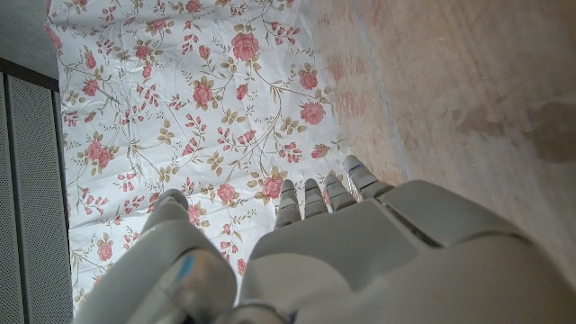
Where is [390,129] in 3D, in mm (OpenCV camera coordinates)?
(129, -43, 243)

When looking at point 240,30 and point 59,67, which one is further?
point 59,67

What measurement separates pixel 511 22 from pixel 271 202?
480 mm

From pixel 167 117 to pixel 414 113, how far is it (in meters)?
0.640

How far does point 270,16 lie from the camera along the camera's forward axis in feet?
1.964

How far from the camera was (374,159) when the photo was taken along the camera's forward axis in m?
0.319

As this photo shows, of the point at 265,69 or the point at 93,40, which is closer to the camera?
the point at 265,69

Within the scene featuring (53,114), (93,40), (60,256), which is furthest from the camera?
(53,114)

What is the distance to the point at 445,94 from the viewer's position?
0.473 feet

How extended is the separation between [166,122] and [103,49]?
0.338 metres

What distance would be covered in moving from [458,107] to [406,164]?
0.316 feet

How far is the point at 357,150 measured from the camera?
398 mm

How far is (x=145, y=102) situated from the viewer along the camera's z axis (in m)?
0.625

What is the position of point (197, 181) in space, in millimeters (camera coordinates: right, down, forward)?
(-248, 37, 577)

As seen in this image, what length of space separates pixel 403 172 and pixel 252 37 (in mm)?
561

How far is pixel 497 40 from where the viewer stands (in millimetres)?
103

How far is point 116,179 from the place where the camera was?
61.2cm

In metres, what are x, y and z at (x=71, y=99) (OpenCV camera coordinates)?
(-0.720, -0.212, 0.680)

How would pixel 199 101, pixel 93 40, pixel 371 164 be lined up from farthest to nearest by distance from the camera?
pixel 93 40
pixel 199 101
pixel 371 164

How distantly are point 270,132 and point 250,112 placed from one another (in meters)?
0.085

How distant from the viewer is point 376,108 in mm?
264

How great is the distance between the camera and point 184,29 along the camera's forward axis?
63.3cm

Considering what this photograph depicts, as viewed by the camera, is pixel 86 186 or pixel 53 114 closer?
pixel 86 186
